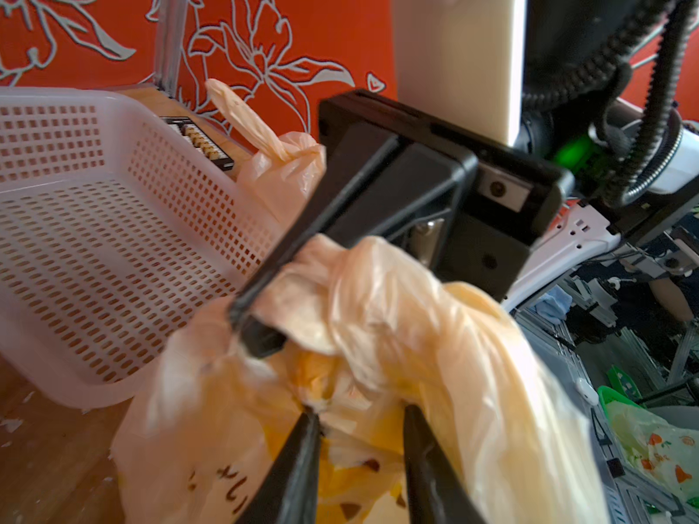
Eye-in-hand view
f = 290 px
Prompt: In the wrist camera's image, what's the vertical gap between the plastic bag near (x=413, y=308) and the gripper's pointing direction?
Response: up 4.2 cm

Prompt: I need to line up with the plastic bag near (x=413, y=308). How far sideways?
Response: right 1.3 cm

